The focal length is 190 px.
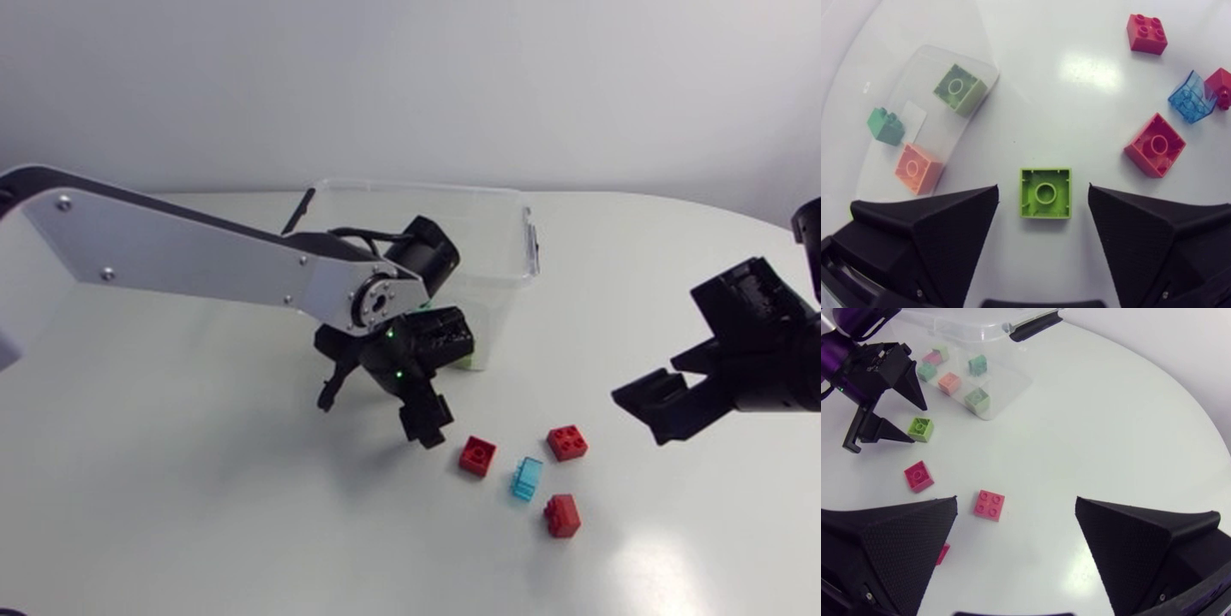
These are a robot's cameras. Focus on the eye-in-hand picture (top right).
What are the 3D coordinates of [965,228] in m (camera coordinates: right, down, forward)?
(-0.025, 0.031, 0.072)

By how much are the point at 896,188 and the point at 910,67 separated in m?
0.140

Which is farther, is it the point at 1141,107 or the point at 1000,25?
the point at 1000,25

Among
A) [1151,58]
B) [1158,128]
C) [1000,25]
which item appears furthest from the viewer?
[1000,25]

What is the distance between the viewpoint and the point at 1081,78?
14.2 cm

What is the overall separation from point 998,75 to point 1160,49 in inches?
5.82

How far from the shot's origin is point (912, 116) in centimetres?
17.3

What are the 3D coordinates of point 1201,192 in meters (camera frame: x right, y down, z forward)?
(0.143, 0.036, 0.108)

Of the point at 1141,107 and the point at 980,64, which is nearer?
the point at 1141,107

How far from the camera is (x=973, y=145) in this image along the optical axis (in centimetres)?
15.4

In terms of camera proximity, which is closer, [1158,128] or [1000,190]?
[1158,128]

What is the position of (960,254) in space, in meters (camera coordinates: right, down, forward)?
(-0.026, 0.040, 0.066)

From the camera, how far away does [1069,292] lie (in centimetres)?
12.3

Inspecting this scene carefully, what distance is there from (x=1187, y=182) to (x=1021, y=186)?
12.9 cm

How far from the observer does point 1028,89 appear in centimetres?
15.1

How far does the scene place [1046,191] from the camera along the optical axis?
120 mm

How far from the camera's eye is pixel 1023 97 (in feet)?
0.494

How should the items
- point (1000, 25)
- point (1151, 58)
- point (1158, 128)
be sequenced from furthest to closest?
point (1000, 25)
point (1151, 58)
point (1158, 128)

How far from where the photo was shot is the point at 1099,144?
0.438 feet

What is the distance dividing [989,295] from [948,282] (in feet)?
0.364

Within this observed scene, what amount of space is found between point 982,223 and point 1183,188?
0.146m

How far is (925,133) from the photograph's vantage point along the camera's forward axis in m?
0.167

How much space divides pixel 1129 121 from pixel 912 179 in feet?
0.575
